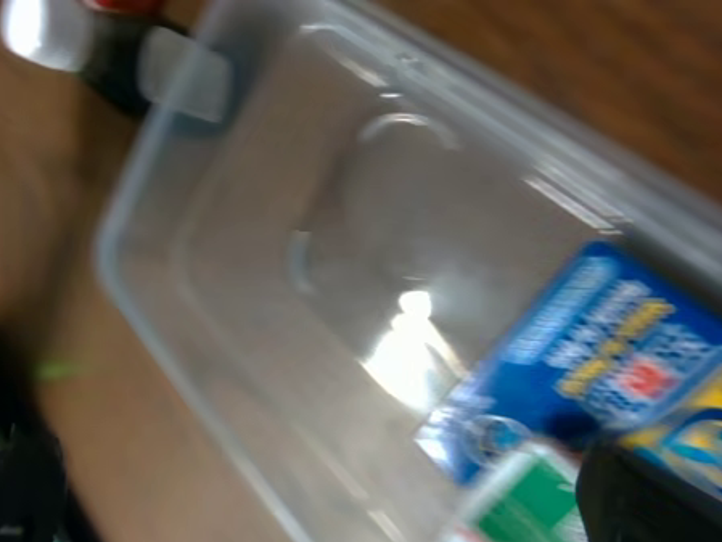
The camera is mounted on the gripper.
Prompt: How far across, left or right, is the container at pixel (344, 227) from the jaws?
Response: 11 millimetres to the right

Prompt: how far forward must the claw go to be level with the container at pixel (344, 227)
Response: Approximately 172 millimetres

